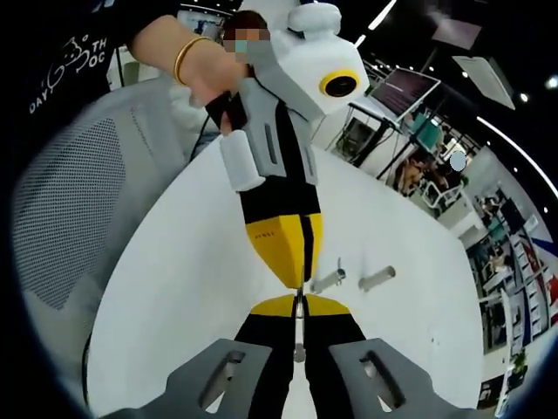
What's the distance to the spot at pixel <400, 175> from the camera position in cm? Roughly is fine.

195 cm

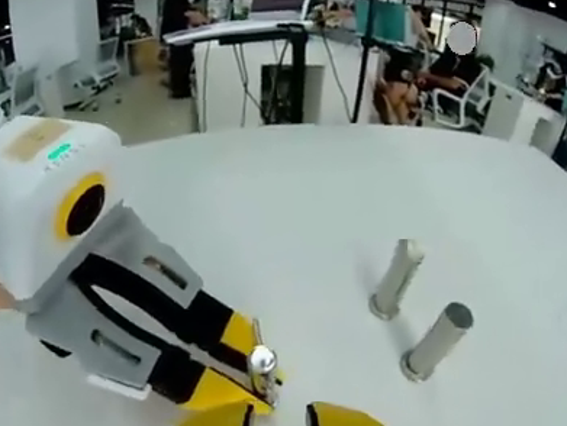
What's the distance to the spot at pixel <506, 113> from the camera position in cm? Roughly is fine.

253 cm

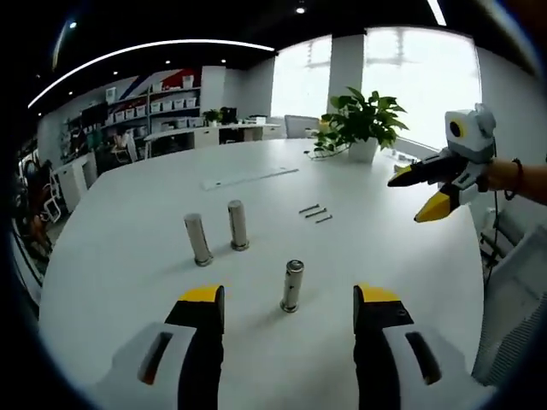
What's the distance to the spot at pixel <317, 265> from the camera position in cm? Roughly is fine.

22 cm

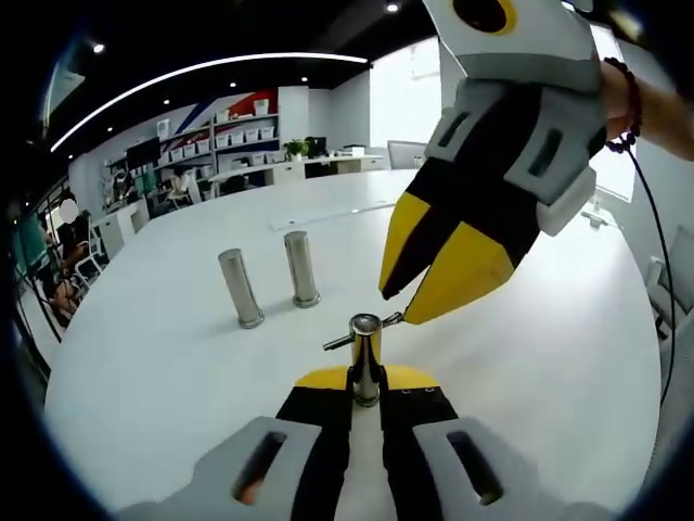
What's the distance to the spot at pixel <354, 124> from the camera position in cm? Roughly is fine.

426 cm

